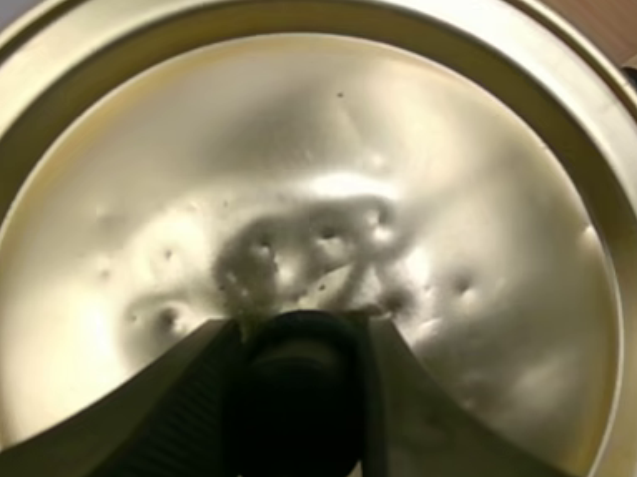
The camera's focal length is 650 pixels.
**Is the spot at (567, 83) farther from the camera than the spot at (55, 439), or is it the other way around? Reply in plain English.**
Farther: the spot at (567, 83)

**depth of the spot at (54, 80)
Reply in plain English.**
I'd estimate 15.2 centimetres.

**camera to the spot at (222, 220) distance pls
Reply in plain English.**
Depth: 15.6 centimetres.

